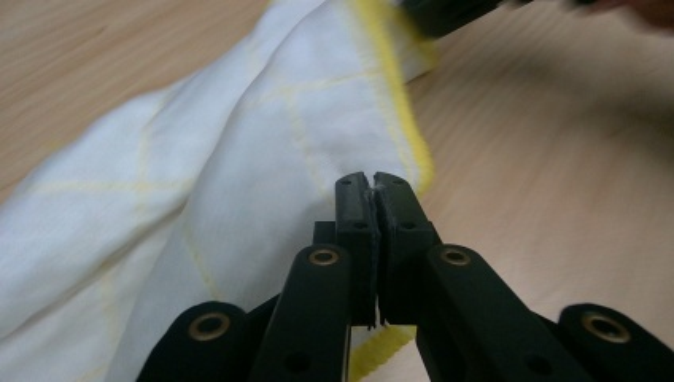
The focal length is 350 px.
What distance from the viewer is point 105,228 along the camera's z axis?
0.11 meters

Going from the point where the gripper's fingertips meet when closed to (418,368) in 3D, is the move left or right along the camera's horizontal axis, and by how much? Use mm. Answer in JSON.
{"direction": "right", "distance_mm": 23}

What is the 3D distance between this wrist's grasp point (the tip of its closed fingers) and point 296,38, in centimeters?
6.8

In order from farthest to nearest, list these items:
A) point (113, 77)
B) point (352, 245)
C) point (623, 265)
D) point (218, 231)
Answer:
point (113, 77) → point (623, 265) → point (218, 231) → point (352, 245)

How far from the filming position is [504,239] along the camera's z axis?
0.17m

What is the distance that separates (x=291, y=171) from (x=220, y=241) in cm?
3.0

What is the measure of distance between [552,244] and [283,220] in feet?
0.46

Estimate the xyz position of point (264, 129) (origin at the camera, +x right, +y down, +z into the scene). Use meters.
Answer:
(-0.023, -0.020, 0.111)

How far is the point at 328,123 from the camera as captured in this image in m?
0.11

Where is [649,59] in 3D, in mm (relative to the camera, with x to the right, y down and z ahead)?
(221, -93, 243)

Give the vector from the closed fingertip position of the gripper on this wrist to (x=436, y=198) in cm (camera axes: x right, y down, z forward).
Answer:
(4.1, -0.4, 6.1)

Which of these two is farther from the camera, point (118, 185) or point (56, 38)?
point (56, 38)

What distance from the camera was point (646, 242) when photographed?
0.567 feet

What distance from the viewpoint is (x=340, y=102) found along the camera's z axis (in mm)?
114

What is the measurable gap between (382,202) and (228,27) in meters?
0.19

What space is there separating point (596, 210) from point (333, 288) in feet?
0.59

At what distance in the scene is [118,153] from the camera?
11.8 centimetres

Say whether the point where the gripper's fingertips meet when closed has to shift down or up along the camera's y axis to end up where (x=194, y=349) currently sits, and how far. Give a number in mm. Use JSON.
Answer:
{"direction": "down", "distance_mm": 17}

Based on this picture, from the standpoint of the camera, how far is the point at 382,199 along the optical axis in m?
0.09

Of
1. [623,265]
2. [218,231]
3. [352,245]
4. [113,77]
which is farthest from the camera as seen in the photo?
[113,77]

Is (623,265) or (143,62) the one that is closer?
(623,265)

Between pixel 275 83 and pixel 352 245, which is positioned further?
pixel 275 83

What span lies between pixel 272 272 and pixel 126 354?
0.192 feet

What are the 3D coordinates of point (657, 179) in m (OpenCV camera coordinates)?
(0.180, -0.007, 0.193)

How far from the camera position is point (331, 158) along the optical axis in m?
0.11

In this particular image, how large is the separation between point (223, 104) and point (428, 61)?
0.437 ft

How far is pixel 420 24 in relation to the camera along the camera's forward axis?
15.8 cm
